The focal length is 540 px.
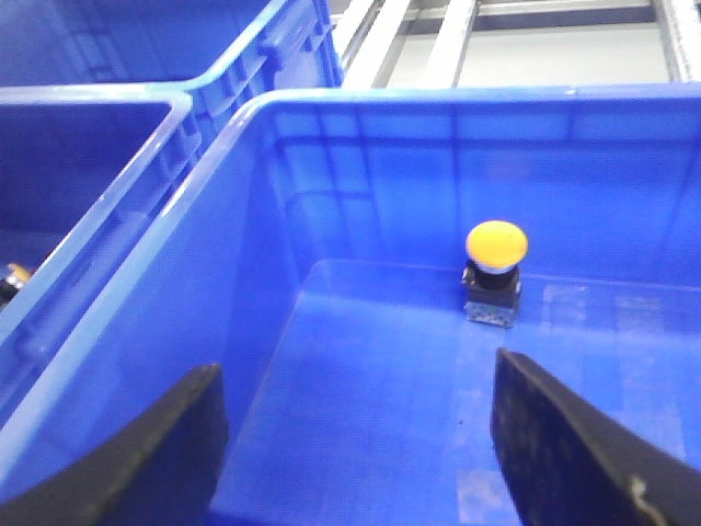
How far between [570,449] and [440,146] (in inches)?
11.83

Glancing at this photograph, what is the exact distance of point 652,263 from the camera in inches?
15.22

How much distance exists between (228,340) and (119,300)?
10.2 centimetres

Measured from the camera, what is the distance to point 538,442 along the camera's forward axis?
3.61 inches

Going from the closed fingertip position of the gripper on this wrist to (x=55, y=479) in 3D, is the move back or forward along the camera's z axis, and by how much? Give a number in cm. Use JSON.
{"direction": "back", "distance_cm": 4.3}

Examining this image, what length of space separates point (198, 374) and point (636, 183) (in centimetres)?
32.6

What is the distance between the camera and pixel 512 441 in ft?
0.34

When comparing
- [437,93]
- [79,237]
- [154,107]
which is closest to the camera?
[79,237]

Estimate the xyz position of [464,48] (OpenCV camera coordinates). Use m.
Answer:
(0.172, -0.295, 0.795)

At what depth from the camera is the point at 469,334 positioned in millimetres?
404

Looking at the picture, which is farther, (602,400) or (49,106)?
(49,106)

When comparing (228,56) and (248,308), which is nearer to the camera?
(248,308)

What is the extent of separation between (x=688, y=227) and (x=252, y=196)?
0.29 meters

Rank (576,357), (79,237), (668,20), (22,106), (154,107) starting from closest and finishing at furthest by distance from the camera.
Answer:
(79,237)
(576,357)
(154,107)
(22,106)
(668,20)

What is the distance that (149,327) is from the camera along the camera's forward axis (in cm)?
28.2

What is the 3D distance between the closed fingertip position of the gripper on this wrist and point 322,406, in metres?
0.28

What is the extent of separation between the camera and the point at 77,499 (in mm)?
68

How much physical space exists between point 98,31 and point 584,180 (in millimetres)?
702

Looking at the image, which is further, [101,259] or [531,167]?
[531,167]

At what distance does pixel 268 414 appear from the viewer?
387mm

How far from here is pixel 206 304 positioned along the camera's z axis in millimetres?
329

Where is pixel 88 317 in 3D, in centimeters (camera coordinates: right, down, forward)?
(-12.4, 3.2, 26.0)

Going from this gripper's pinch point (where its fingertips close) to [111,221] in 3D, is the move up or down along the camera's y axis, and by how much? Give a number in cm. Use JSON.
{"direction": "up", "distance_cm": 4.9}

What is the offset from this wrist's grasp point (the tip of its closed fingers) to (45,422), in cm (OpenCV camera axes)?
(-12.8, 3.9, 10.9)

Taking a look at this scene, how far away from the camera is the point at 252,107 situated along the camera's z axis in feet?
1.23

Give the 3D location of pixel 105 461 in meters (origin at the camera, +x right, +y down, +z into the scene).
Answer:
(-0.034, 0.030, 0.077)

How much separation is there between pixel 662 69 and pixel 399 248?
50.3 cm
